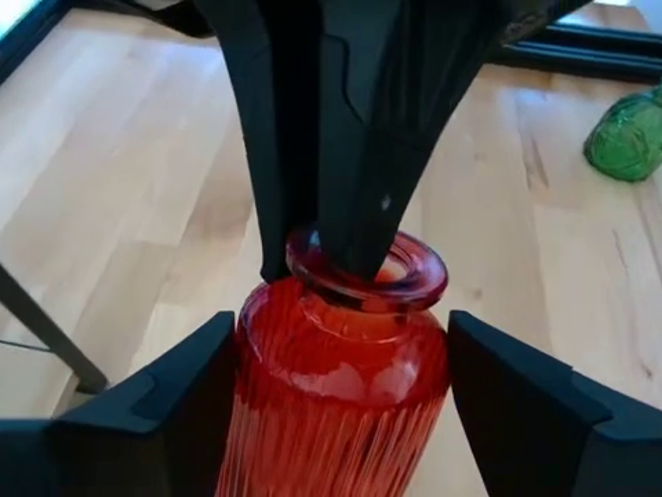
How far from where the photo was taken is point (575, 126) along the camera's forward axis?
0.43 meters

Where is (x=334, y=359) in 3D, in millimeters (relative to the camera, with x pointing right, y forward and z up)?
(1, 88, -22)

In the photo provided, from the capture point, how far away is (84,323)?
11.25 inches

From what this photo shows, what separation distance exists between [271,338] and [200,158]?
0.31 metres

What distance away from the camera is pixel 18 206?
0.33 metres

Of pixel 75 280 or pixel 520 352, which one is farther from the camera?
pixel 75 280

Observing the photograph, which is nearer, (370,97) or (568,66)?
(370,97)

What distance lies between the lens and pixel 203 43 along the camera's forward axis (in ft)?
1.48

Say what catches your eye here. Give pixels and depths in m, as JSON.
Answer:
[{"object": "red vase", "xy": [338, 366], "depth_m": 0.088}]

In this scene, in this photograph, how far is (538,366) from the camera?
0.257ft

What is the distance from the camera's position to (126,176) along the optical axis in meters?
0.35

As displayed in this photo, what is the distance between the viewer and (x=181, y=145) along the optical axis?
1.235 ft

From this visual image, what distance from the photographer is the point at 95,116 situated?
0.39 meters

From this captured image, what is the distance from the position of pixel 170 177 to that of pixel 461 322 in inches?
12.30

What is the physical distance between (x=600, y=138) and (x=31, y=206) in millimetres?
478

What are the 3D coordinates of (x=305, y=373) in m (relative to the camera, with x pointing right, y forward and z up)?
(-0.005, 0.087, -0.024)

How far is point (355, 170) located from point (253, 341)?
4.0 cm

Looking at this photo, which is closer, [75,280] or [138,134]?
[75,280]
